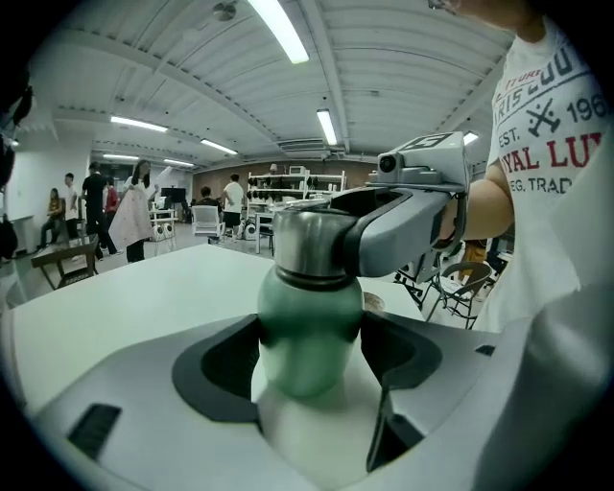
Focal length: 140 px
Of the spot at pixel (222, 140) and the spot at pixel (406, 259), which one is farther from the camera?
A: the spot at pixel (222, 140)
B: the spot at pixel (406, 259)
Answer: A: the spot at pixel (222, 140)
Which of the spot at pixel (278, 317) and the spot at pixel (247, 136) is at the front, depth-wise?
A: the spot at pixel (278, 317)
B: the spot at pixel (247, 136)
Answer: A: the spot at pixel (278, 317)
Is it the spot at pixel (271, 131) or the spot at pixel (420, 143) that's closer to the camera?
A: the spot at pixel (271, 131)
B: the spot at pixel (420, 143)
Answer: B: the spot at pixel (420, 143)
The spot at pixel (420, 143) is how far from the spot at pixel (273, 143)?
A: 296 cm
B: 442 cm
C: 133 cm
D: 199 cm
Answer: B: 442 cm
